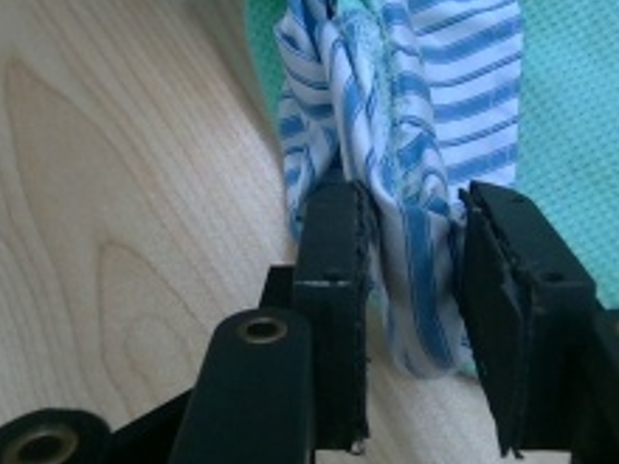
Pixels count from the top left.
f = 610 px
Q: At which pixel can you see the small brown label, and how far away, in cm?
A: This image doesn't seem to have a small brown label in it.
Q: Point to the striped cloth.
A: (x=400, y=26)
